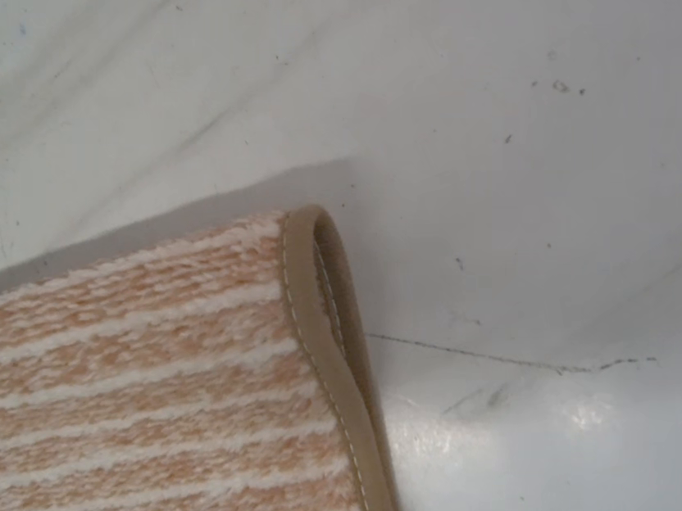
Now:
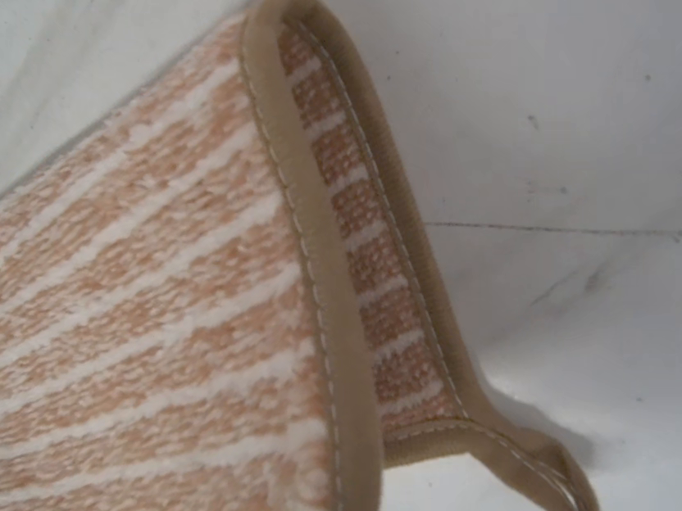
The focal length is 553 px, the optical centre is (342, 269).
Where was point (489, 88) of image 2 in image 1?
[427, 230]
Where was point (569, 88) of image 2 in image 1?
[489, 241]
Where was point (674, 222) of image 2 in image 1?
[558, 358]
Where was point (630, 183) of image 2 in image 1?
[529, 324]
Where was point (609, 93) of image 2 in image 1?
[519, 251]
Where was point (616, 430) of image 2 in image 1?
out of view
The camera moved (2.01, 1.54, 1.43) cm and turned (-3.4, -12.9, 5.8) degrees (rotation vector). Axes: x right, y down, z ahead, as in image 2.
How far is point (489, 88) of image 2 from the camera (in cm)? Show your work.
Same point in image 1: (427, 230)
Lens distortion: small, but non-square pixels can throw off triangulation
Depth by eye ≈ 12.2 cm
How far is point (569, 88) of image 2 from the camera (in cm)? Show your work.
Same point in image 1: (489, 241)
Lens distortion: small, but non-square pixels can throw off triangulation
Depth by eye ≈ 11.7 cm
